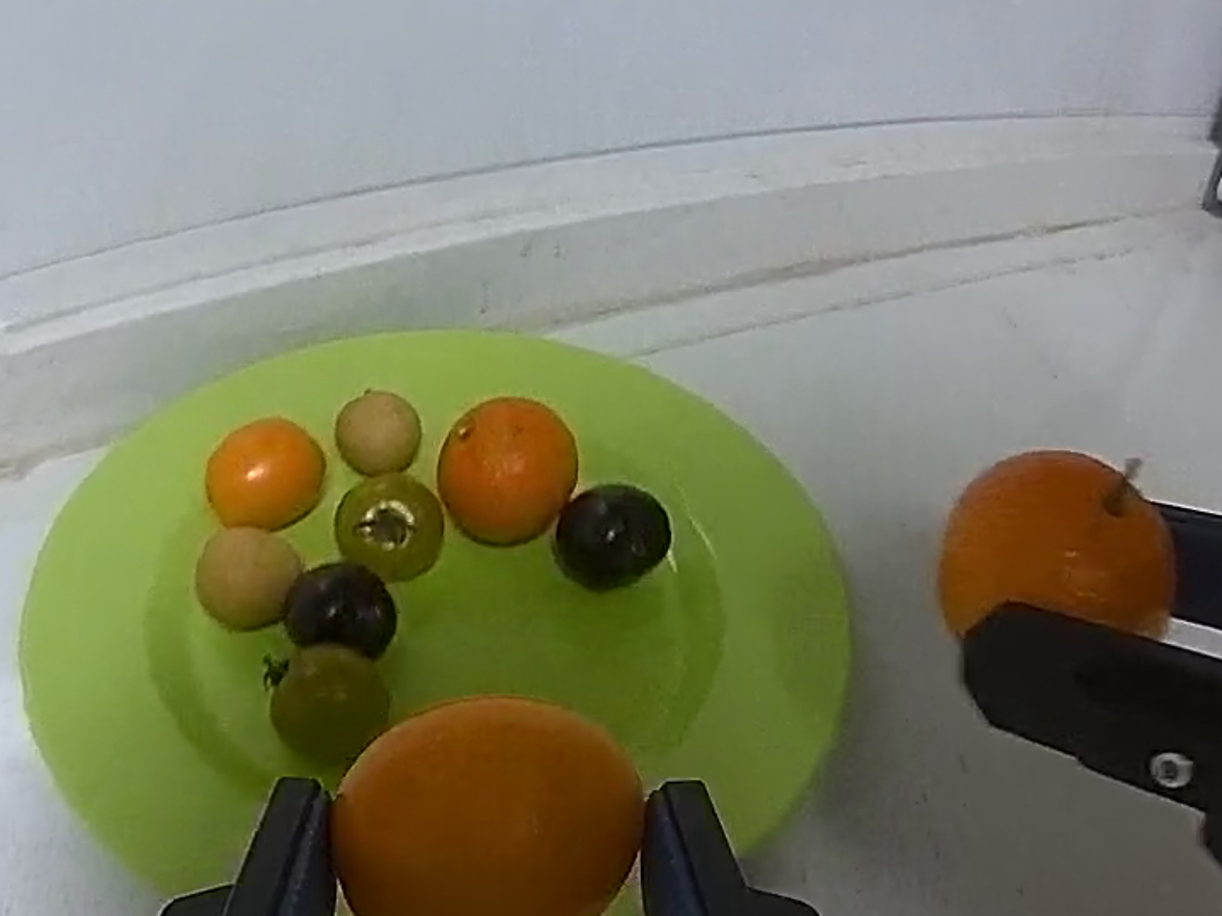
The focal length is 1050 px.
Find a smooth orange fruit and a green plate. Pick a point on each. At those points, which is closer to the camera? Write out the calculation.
Smooth orange fruit: pixel (485, 828), depth ≈ 10.7 cm
Green plate: pixel (712, 667), depth ≈ 26.3 cm
Comparison: 10.7 < 26.3
Answer: smooth orange fruit
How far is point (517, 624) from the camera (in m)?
0.280
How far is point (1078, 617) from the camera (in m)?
0.137
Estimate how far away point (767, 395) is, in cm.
36.6
